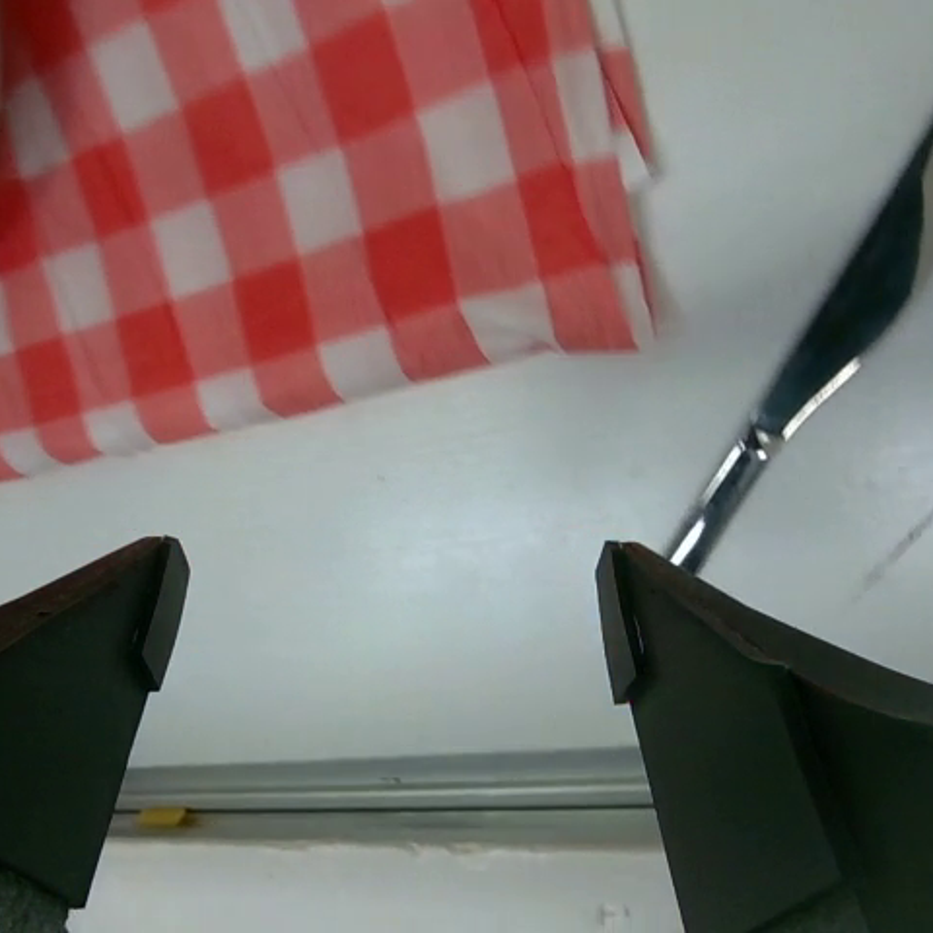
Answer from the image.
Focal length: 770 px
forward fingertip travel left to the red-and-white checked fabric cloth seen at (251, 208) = 166 millimetres
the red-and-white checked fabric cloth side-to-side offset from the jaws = Left by 56 millimetres
